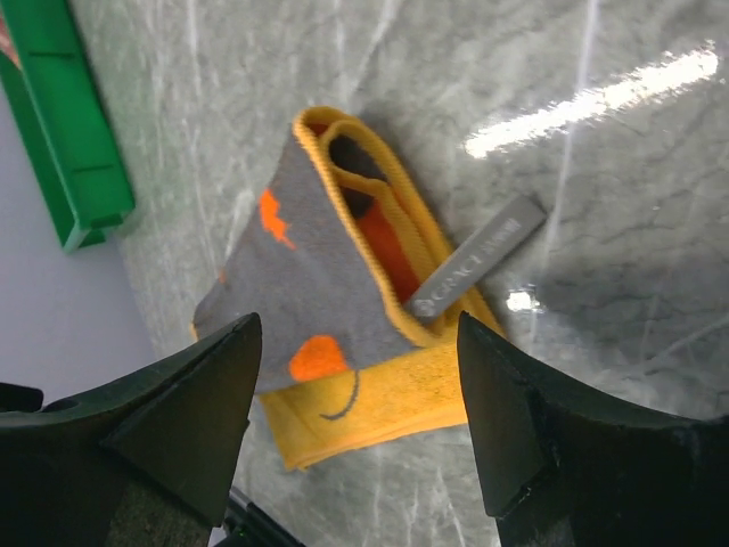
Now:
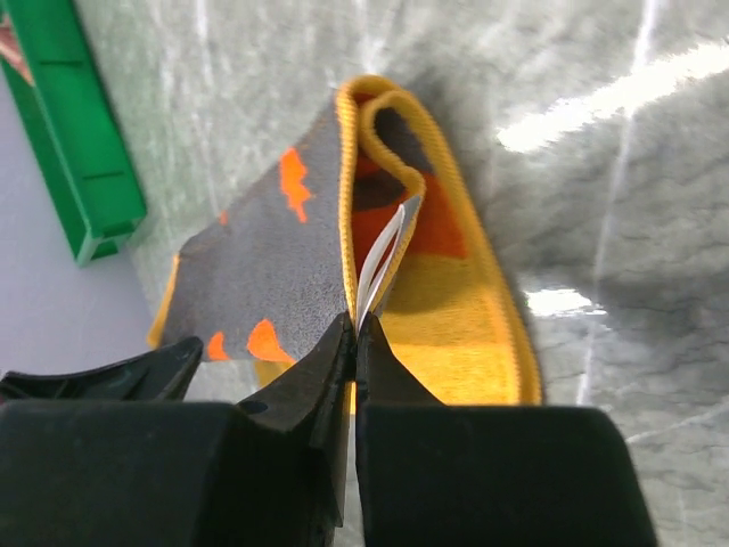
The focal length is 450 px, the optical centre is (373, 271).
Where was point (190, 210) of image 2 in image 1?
[178, 209]
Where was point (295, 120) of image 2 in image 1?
[278, 140]
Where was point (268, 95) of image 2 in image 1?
[254, 113]
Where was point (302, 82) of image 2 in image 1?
[285, 107]
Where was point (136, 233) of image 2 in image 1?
[123, 224]
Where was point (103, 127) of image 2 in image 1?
[93, 120]
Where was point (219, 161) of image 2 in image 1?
[206, 167]
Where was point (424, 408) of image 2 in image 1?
on the gripper
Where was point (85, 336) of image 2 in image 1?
[71, 322]
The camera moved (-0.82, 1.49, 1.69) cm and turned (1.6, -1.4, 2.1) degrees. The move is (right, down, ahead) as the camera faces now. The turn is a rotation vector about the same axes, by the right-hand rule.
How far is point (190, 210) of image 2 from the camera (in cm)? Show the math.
In image 1: (178, 209)
Lens distortion: small
Corrected for the turn = (178, 209) rotated by (-1.6, 1.4, -2.1) degrees = (190, 229)
Shift in y = 229 - 210 = 19 px
Pixels from centre = 229 - 271 = -42 px
Depth = (focal length * move down - pixels from centre * move ahead) / shift = (450 * 1.49 - (-42) * 1.69) / 19 = (670.5 - (-70.98)) / 19 = 741.48 / 19 = 39.0 cm
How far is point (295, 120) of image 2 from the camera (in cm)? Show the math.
In image 1: (278, 140)
Lens distortion: small
Corrected for the turn = (278, 140) rotated by (-1.6, 1.4, -2.1) degrees = (286, 157)
Shift in y = 157 - 120 = 37 px
Pixels from centre = 157 - 271 = -114 px
Depth = (focal length * move down - pixels from centre * move ahead) / shift = (450 * 1.49 - (-114) * 1.69) / 37 = (670.5 - (-192.66)) / 37 = 863.16 / 37 = 23.3 cm
